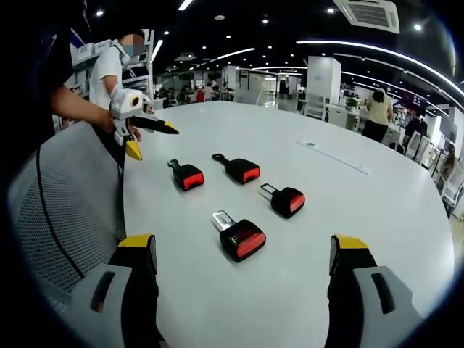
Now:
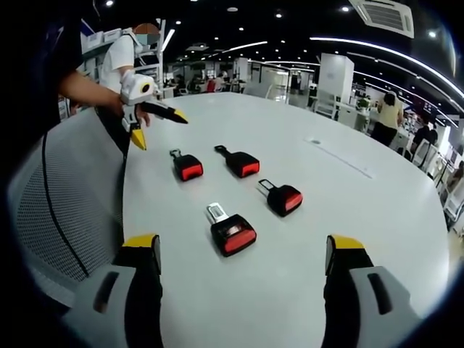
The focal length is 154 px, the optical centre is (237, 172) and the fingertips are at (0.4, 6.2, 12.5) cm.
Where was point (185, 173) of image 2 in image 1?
[187, 183]
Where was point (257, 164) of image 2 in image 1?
[257, 169]
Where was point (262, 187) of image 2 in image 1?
[265, 191]
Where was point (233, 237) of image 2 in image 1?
[244, 241]
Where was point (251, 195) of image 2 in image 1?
[254, 200]
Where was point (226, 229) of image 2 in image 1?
[237, 235]
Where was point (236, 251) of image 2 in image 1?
[247, 255]
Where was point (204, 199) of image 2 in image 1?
[207, 207]
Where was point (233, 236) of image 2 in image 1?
[243, 241]
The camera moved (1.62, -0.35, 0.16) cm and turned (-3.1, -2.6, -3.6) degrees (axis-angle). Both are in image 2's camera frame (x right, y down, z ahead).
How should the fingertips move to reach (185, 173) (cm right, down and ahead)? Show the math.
In image 1: (187, 183)
Lens distortion: small
Without the rotation = (187, 183) rotated by (3.1, 2.6, 3.6) degrees = (194, 172)
Parallax in x = 194 - 185 = 9 px, too small to triangulate
Depth: about 30.1 cm
Right of the camera: about -10.4 cm
Down from the camera: about 0.2 cm
Offset = (right, down, depth) - fingertips = (-10.4, 0.2, 30.1) - (0.4, 6.2, 12.5) = (-10.8, -6.0, 17.6) cm
Between the fingers? no
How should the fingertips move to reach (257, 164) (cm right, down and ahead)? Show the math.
In image 1: (257, 169)
Lens distortion: small
Without the rotation = (257, 169) rotated by (3.1, 2.6, 3.6) degrees = (265, 162)
Parallax in x = 265 - 257 = 8 px, too small to triangulate
Depth: about 33.4 cm
Right of the camera: about 4.3 cm
Down from the camera: about -1.9 cm
Offset = (right, down, depth) - fingertips = (4.3, -1.9, 33.4) - (0.4, 6.2, 12.5) = (3.9, -8.1, 20.9) cm
Between the fingers? no
